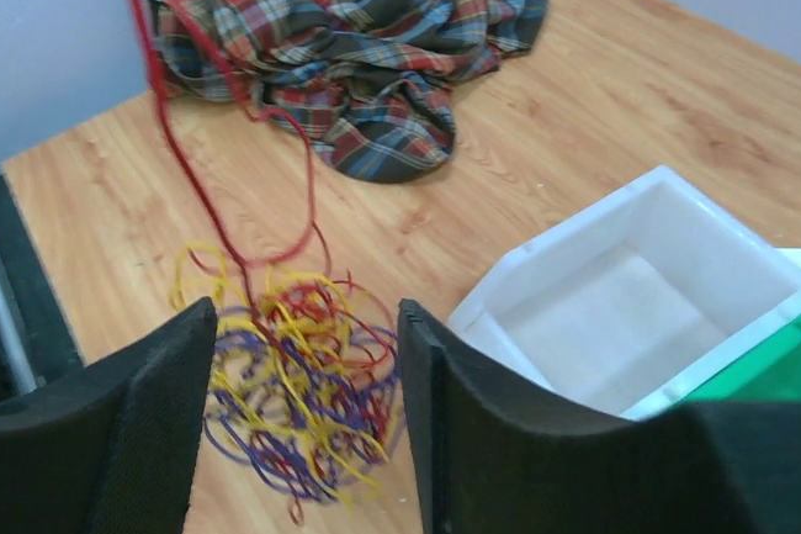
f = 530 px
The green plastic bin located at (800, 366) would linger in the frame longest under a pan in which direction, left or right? right
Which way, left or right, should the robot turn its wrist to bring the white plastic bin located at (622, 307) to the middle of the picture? right
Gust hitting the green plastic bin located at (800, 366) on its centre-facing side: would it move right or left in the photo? right
